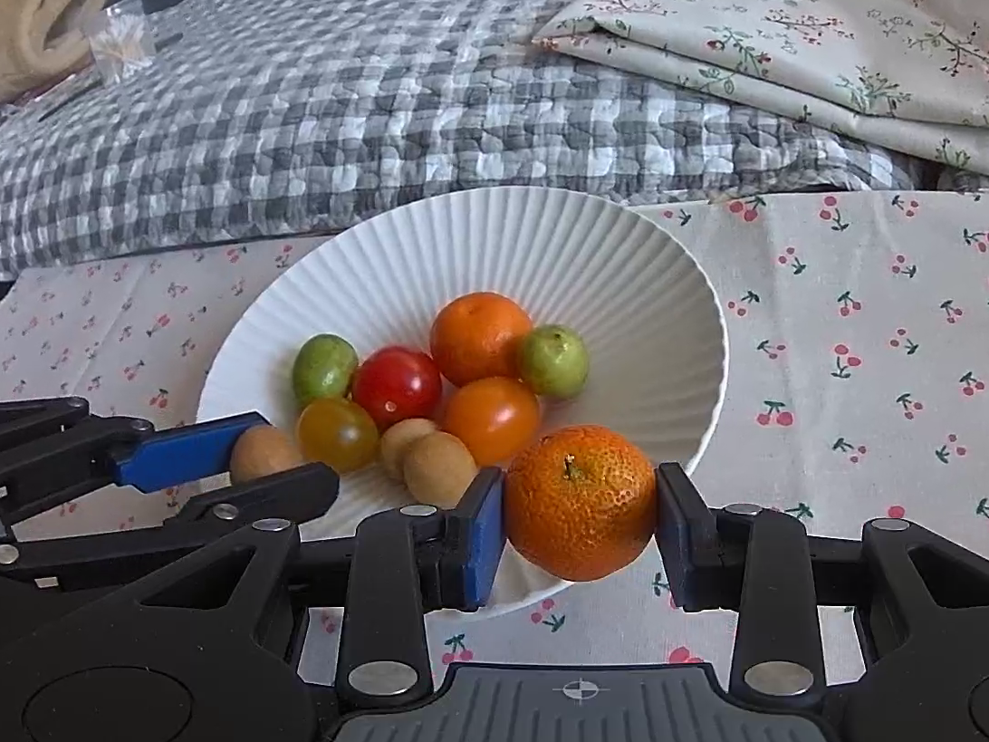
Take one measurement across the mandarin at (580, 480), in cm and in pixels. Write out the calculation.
Real span ≈ 3.1 cm
Edge pixels: (580, 426), (580, 580)
Span in pixels = 580 − 426 = 154 px
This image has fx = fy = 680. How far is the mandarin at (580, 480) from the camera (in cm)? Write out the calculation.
Depth = focal length × real span ÷ span in pixels = 680 × 3.1 ÷ 154 = 13.7 cm
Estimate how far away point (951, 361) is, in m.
0.26
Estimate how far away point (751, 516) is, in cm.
9.6
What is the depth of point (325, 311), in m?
0.30
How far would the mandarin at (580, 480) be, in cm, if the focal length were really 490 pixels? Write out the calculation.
Depth = focal length × real span ÷ span in pixels = 490 × 3.1 ÷ 154 = 9.9 cm
